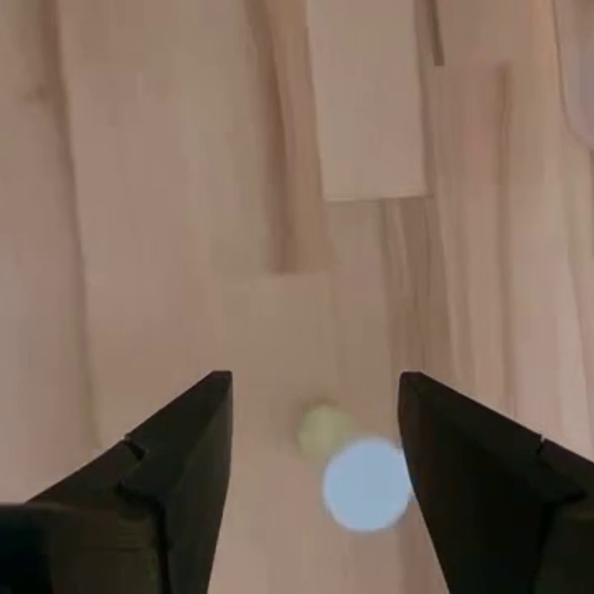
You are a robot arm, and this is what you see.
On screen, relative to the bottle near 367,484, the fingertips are higher.
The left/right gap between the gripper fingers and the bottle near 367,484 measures 16 mm to the right.
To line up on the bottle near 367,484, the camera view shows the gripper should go down.
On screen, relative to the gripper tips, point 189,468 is lower.
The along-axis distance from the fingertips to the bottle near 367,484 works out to 27 mm.
